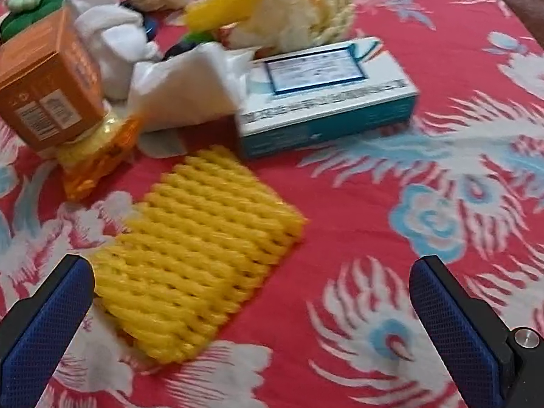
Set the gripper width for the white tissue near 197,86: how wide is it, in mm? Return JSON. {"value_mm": 33}
